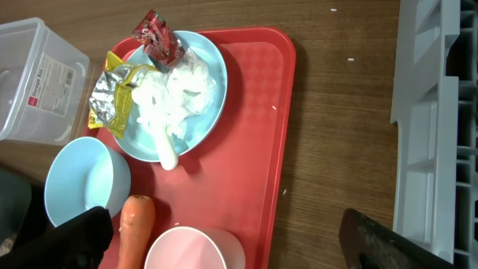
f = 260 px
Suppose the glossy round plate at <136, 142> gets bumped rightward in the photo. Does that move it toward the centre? Yes.
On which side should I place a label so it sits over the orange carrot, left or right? Left.
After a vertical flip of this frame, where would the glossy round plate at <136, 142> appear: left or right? Left.
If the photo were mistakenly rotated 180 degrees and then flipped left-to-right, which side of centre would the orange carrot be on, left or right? Left.
